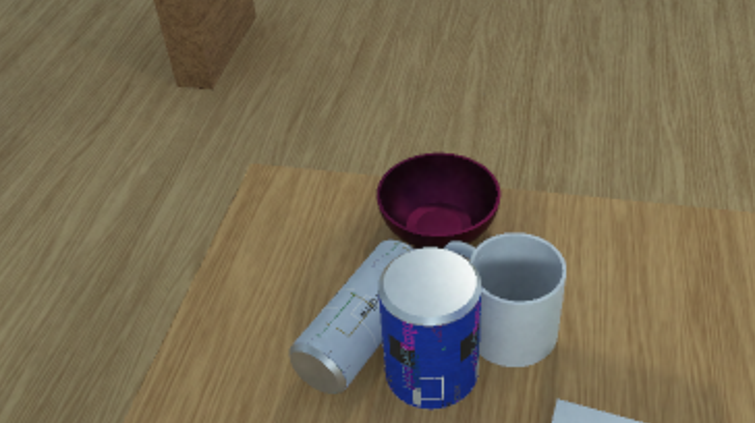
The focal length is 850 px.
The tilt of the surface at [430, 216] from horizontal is 2 degrees.
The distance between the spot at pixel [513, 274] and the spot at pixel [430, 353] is 6 in.
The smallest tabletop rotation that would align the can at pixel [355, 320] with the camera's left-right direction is 57 degrees.
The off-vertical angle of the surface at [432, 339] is 0 degrees.
